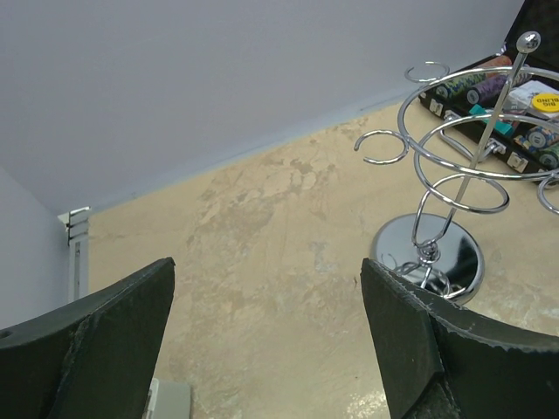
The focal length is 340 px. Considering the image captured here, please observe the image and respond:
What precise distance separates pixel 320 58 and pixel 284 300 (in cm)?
43.2

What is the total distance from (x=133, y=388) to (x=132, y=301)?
2.7cm

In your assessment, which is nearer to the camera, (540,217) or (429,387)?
(429,387)

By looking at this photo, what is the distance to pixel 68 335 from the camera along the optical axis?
0.075m

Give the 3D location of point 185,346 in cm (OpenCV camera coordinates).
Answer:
(-13.1, 17.7, 44.5)

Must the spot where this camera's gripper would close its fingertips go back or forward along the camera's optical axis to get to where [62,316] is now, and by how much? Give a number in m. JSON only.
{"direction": "back", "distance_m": 0.063}

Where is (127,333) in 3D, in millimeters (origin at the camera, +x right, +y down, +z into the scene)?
(-48, 37, 103)

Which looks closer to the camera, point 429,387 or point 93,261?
point 429,387

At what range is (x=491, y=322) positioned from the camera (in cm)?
8.1

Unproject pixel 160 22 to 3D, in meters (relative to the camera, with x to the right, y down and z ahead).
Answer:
(-0.179, -0.273, 0.483)

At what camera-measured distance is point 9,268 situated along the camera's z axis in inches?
18.38

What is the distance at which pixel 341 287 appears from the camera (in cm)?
46.6

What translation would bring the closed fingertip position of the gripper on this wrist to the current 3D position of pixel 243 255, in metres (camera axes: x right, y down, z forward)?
(-0.056, 0.041, 0.374)

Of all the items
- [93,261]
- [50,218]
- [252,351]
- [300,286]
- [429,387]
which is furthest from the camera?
[50,218]

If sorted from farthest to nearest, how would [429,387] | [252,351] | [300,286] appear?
[300,286]
[252,351]
[429,387]

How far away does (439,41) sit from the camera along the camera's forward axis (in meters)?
0.684

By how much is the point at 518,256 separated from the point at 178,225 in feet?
1.682

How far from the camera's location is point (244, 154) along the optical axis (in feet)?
2.186

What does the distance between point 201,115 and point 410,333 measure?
22.95 inches

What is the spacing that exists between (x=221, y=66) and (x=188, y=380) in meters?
0.470

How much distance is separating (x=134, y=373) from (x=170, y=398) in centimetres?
30.7

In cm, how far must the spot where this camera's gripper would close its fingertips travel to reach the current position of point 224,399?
32.5

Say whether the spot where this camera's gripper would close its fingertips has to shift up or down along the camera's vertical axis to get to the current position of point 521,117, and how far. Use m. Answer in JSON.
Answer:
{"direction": "up", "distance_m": 0.120}

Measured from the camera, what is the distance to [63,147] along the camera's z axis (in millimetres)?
555

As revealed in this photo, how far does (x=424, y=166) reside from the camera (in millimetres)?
583

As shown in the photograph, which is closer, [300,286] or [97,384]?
[97,384]

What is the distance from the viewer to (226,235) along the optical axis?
1.803 feet
